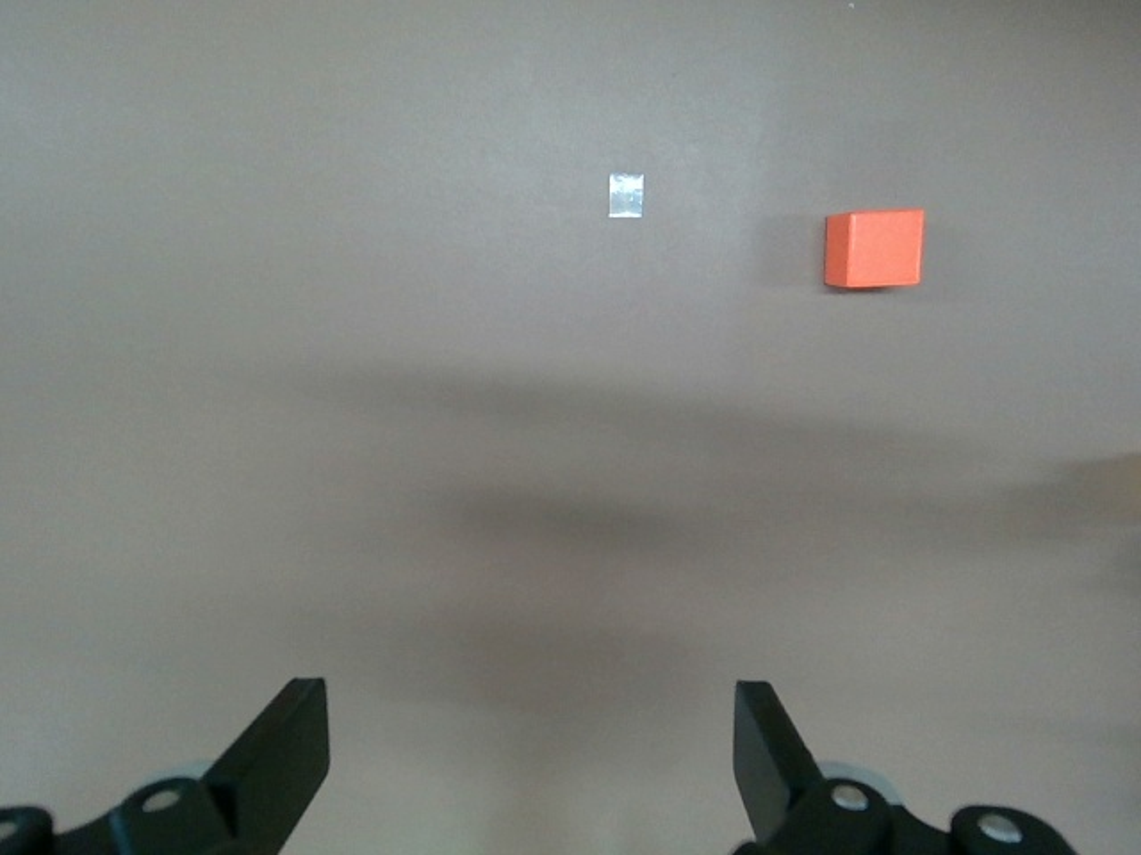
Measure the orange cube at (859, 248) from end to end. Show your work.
True size ≈ 6.1 cm
Opposite edges: (826, 248), (920, 248)
Apparent size = 920 - 826 = 94 px
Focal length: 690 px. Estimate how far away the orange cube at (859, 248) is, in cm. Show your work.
Depth = focal length · true size / apparent size = 690 · 6.1 / 94 = 44.8 cm
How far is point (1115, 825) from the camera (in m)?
0.629
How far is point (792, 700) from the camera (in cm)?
59.9
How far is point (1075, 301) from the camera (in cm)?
51.1
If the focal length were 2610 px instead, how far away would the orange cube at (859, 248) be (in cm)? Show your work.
Depth = focal length · true size / apparent size = 2610 · 6.1 / 94 = 169.4 cm
